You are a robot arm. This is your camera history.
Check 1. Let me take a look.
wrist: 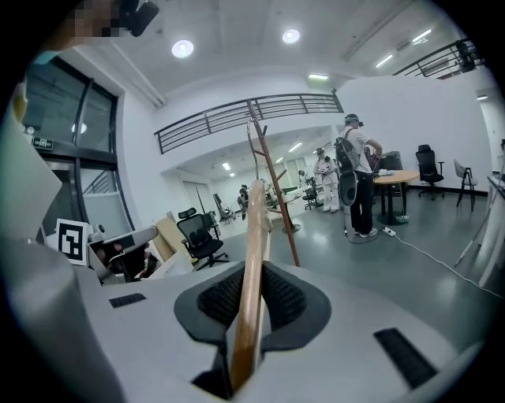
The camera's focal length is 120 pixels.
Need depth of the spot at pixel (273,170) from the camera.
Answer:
Close to 0.75 m.
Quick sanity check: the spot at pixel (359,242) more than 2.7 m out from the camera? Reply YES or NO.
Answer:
NO
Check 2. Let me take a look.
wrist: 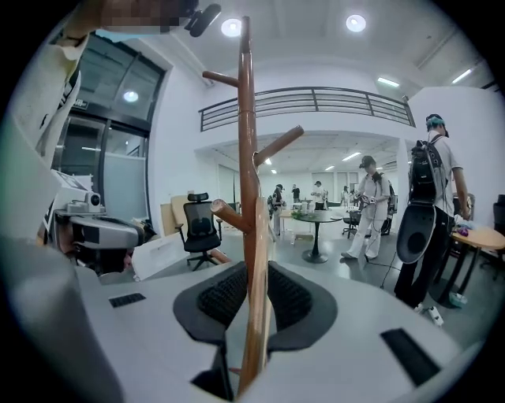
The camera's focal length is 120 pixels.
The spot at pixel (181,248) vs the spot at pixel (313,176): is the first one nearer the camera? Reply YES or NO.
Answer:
YES
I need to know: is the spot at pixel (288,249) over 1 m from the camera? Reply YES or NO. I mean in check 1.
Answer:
YES
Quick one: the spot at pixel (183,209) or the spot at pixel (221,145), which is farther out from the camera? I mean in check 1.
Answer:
The spot at pixel (183,209) is the farther one.
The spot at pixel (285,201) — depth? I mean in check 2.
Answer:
Roughly 3.81 m from the viewpoint.
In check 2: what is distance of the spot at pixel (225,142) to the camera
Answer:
Somewhere near 2.80 m.
